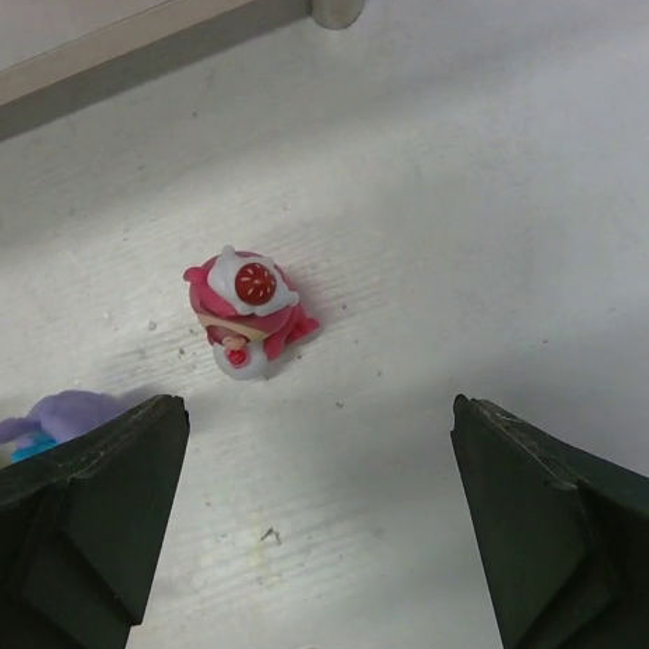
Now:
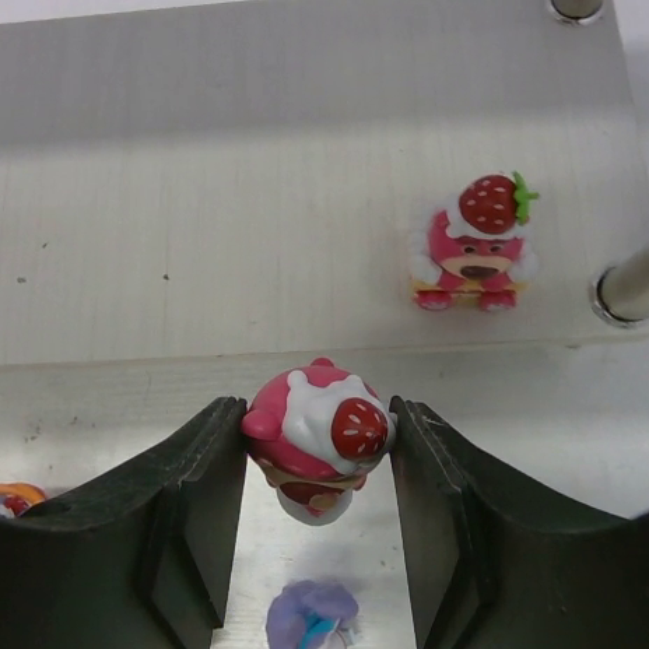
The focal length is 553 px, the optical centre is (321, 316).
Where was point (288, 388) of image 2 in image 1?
moved
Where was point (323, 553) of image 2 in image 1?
[113, 362]
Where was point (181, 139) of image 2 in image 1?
out of view
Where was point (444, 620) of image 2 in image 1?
on the gripper
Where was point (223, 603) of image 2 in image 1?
on the gripper
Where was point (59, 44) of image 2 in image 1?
out of view
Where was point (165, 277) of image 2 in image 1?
out of view
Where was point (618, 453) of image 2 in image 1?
[426, 136]
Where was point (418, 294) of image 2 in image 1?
out of view
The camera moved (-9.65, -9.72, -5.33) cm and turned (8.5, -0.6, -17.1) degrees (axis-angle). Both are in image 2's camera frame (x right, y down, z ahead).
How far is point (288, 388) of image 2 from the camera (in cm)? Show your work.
In image 1: it moved, so can't triangulate
Estimated depth ~ 13.2 cm
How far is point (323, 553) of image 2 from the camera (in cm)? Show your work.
In image 1: (113, 362)
Lens distortion: small
Corrected for the turn = (113, 362) rotated by (-8.5, 0.6, 17.1) degrees = (100, 381)
Parallax in x = 100 - 323 = -223 px
Pixels from centre = 100 - 321 = -221 px
Depth = (focal length * move right - pixels from centre * move ahead) / parallax = (553 * (-9.65) - (-221) * (-5.33)) / (-223) = (-5336.45 - 1177.93) / (-223) = -6514.38 / (-223) = 29.2 cm
